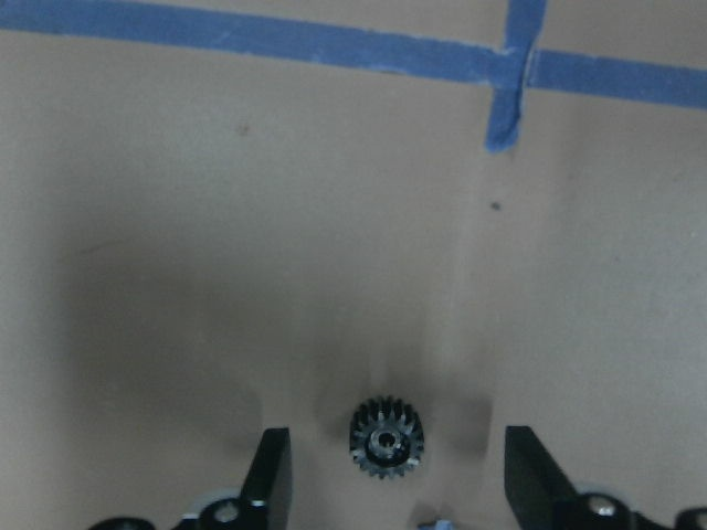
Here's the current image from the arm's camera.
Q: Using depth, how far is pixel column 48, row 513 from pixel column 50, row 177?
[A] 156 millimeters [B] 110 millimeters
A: [B] 110 millimeters
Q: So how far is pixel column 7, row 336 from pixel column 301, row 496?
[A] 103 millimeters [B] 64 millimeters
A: [A] 103 millimeters
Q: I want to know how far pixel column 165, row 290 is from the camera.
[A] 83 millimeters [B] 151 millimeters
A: [B] 151 millimeters
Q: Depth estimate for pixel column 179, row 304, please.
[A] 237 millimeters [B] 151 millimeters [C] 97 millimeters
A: [B] 151 millimeters
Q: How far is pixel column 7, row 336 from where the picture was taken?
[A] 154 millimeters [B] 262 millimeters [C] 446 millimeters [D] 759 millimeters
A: [A] 154 millimeters
